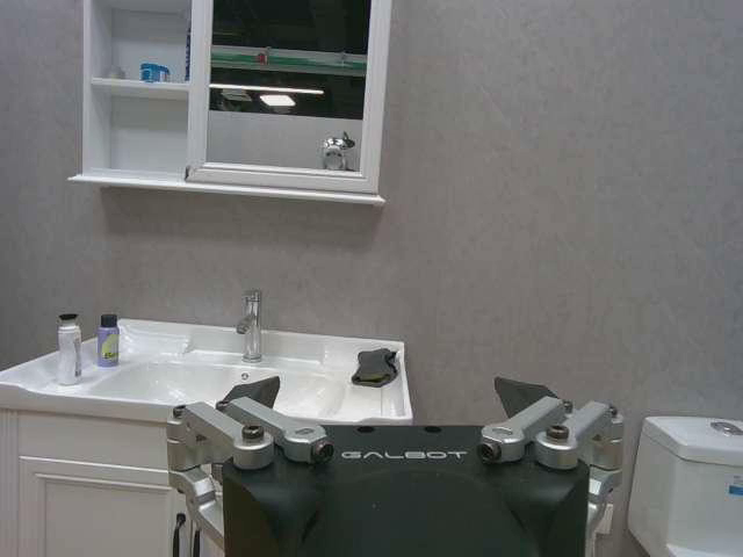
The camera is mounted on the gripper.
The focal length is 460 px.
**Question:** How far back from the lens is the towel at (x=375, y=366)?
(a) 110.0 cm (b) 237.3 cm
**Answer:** a

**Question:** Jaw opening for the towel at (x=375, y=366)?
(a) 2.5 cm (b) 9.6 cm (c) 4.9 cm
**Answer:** b

